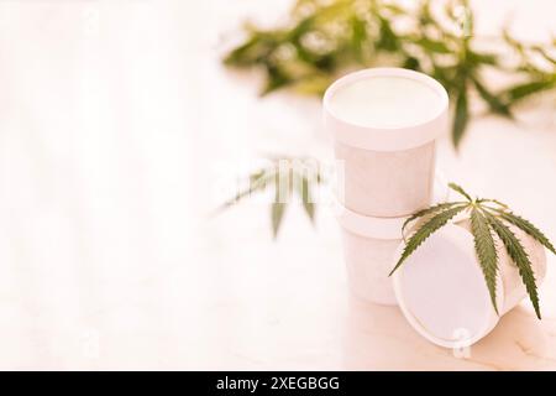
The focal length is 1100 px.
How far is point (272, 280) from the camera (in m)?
0.950
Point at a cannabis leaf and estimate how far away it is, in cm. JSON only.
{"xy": [282, 187], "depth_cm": 94.7}
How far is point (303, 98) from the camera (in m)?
1.169
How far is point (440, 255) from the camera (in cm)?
83.5
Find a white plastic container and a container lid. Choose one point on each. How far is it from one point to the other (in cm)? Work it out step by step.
White plastic container: pixel (459, 286), depth ≈ 83.3 cm
Container lid: pixel (388, 131), depth ≈ 78.8 cm
Gap in the image plane ≈ 12.8 cm
Depth gap = 83.3 - 78.8 = 4.5 cm
Distance = sqrt(gap in the image plane^2 + depth gap^2) = sqrt(12.8^2 + 4.5^2) = 13.6 cm
